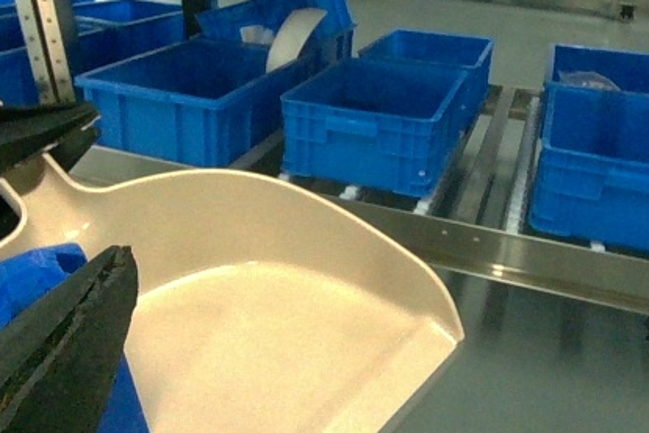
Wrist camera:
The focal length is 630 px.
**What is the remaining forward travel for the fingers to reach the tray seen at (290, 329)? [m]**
about 0.141 m

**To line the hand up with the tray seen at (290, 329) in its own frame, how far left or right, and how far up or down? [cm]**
left by 3.3 cm, then down by 16.9 cm

